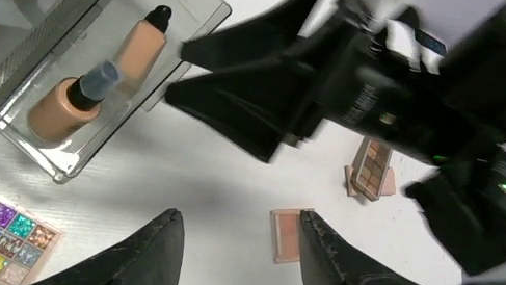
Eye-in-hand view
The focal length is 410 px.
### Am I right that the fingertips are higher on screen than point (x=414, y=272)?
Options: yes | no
yes

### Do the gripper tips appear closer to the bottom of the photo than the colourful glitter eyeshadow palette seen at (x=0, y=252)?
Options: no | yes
no

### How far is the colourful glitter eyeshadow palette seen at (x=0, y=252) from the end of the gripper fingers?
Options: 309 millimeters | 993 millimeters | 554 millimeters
309 millimeters

